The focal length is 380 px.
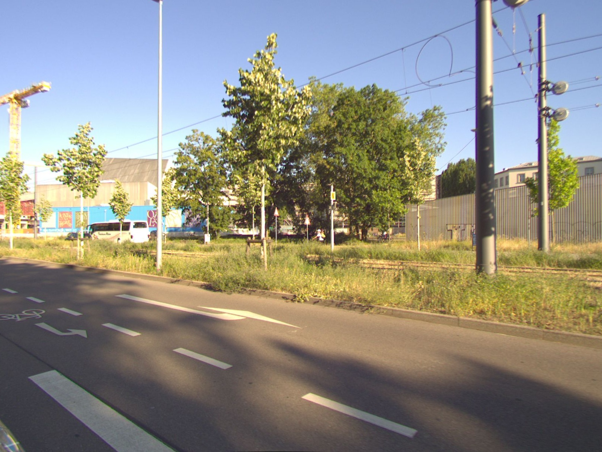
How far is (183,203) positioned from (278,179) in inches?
497

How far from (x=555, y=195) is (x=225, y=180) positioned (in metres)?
32.5

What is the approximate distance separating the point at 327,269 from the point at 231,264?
2.51 metres

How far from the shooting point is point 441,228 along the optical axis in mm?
38849

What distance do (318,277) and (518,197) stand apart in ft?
103

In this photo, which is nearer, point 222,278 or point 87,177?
point 222,278

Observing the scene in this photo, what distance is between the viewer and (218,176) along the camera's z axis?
4689 cm

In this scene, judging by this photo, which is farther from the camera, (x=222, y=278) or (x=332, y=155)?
(x=332, y=155)

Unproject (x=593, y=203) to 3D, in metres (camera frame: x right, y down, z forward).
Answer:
(23.04, -1.71, 31.12)

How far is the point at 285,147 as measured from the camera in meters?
10.1

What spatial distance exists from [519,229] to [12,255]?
125ft

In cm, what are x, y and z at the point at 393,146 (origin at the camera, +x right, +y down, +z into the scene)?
(921, -768, 3808)

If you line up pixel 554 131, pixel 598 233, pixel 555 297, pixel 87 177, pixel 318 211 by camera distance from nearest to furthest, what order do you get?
1. pixel 555 297
2. pixel 87 177
3. pixel 554 131
4. pixel 598 233
5. pixel 318 211

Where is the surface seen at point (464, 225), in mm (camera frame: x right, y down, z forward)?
(15824, -31, 37472)

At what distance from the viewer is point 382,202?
34.1 m

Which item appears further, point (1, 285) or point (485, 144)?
point (1, 285)

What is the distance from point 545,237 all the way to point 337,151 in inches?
757

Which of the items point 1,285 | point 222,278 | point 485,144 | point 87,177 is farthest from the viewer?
point 87,177

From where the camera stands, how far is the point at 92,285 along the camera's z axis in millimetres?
9728

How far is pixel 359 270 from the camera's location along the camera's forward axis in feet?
30.8

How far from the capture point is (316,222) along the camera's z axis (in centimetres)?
4627

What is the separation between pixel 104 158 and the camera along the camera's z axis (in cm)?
1722

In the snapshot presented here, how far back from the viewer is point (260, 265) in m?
8.60
